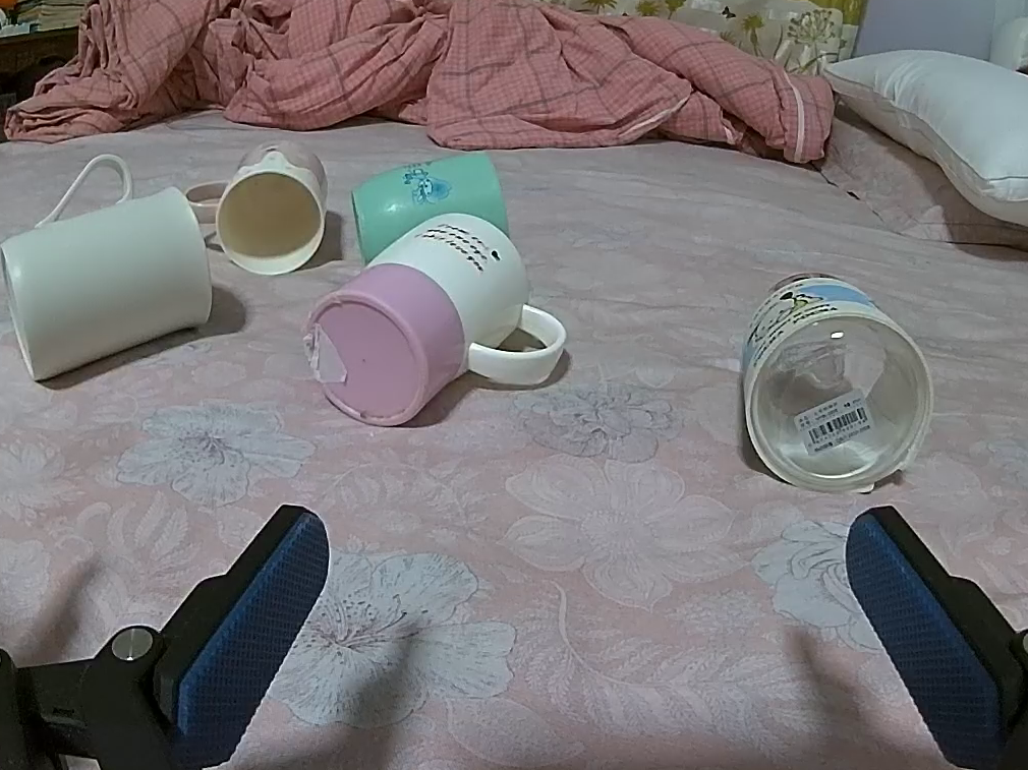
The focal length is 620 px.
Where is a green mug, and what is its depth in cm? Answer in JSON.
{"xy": [398, 200], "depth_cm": 35.9}
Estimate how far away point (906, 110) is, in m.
0.837
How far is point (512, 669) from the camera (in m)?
0.153
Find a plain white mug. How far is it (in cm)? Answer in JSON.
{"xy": [99, 283], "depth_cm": 23.7}
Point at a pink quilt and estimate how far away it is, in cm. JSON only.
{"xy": [489, 67], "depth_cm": 98.2}
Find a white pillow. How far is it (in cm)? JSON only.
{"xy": [1026, 155], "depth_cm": 60.6}
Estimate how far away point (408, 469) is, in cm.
23.4
